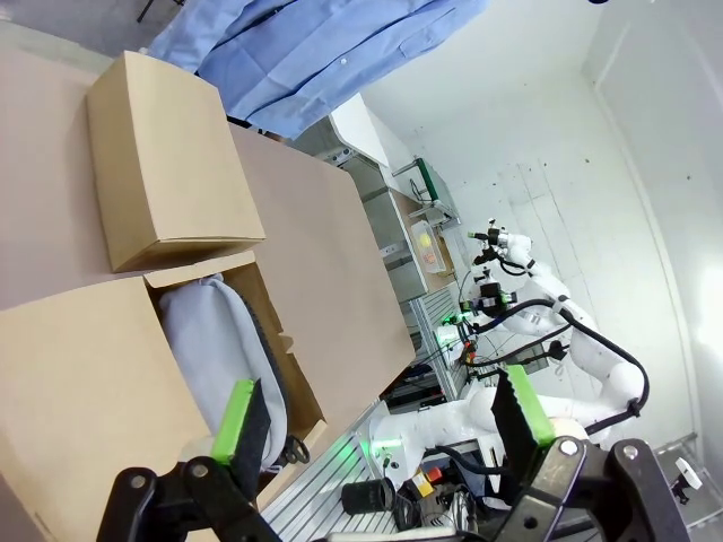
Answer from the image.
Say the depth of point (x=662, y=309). 274.2 cm from the camera.
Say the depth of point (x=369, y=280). 105.6 cm from the camera.
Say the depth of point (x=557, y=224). 304.7 cm from the camera.
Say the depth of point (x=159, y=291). 39.0 cm from the camera.
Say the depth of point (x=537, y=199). 309.5 cm from the camera.
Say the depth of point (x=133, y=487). 8.1 cm from the camera.
